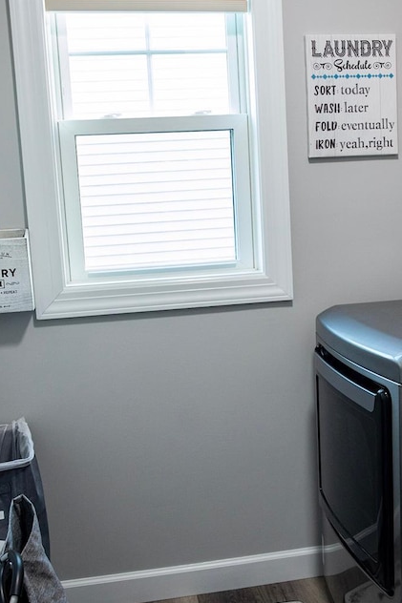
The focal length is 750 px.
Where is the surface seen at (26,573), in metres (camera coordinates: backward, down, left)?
(-1.71, 0.61, 0.39)

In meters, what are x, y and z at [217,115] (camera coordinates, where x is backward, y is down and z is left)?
(-2.34, -0.58, -0.05)

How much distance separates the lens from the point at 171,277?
2373 mm

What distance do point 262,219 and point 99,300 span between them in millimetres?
557

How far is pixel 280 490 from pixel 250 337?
0.53 meters

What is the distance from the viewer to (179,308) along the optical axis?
7.65ft

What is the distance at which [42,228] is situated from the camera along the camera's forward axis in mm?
2227

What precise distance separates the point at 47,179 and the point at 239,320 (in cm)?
72

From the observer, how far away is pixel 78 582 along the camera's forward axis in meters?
2.40

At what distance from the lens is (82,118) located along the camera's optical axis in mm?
2319

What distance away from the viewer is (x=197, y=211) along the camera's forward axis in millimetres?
2393

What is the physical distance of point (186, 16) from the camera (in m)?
2.32

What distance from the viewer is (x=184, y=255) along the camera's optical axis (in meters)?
2.41

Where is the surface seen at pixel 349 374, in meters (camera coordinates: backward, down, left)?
(-1.99, 0.19, -0.40)

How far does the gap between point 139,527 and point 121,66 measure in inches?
57.0

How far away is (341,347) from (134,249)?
0.75 meters

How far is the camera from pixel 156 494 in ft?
7.90

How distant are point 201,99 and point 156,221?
0.41 m
